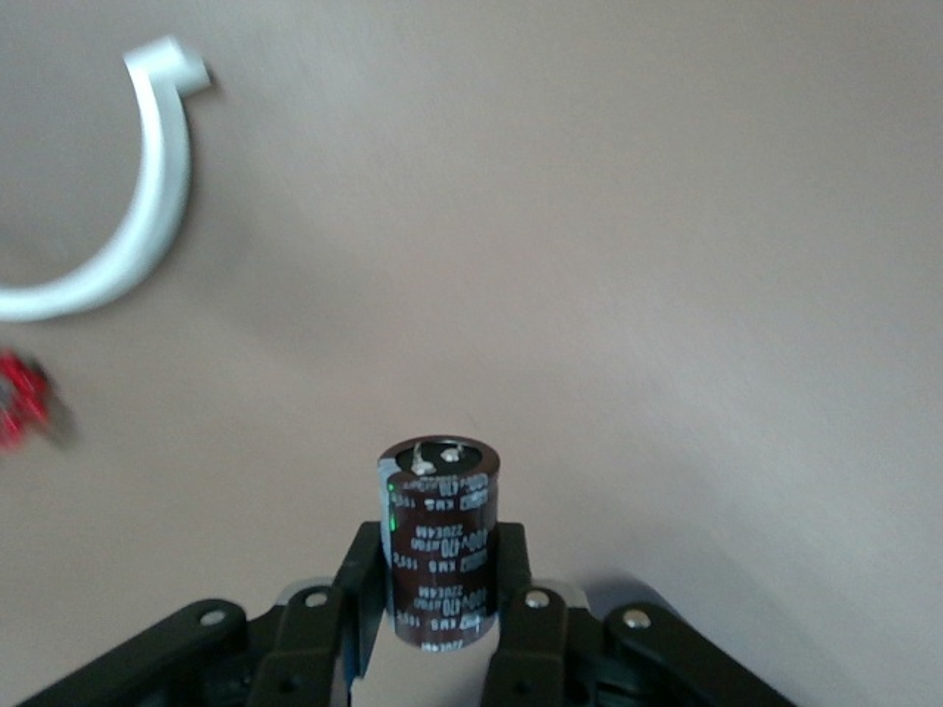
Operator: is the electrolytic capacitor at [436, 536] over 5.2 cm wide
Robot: no
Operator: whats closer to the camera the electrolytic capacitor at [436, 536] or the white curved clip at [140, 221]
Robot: the electrolytic capacitor
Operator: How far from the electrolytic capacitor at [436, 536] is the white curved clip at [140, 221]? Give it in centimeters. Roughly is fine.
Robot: 22 cm
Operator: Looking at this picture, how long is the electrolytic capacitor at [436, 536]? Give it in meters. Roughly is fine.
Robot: 0.05 m
